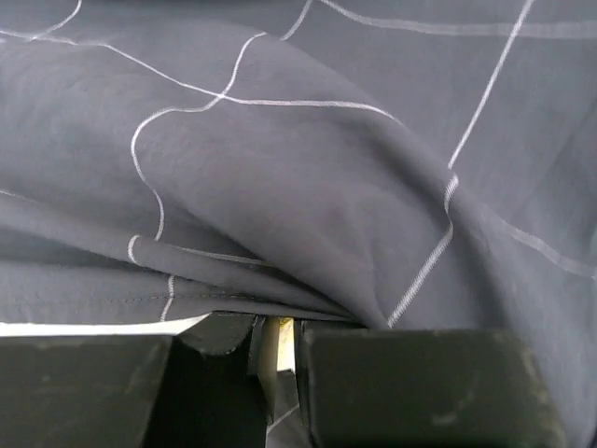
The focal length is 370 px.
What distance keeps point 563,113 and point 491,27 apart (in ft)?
0.163

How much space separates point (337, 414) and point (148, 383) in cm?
1.6

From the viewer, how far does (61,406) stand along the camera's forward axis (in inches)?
1.19

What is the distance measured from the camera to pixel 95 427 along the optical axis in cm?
2.9

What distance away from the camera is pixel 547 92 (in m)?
0.156

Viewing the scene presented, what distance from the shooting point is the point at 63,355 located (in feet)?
0.108

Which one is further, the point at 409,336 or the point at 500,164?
the point at 500,164

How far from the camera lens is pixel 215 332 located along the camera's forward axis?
0.254 feet

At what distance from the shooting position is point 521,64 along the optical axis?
15.9 cm

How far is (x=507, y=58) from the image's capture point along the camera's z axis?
16.1 cm

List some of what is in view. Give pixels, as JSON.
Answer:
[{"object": "pillow", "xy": [280, 187]}]

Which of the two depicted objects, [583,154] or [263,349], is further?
[583,154]

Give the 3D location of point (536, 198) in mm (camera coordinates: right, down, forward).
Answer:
(101, -13, 156)

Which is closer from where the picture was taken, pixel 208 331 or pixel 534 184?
pixel 208 331

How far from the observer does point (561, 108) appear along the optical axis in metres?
0.154

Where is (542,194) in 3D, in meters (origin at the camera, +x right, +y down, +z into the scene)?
(0.104, -0.015, 0.156)

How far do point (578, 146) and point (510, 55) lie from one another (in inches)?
1.93
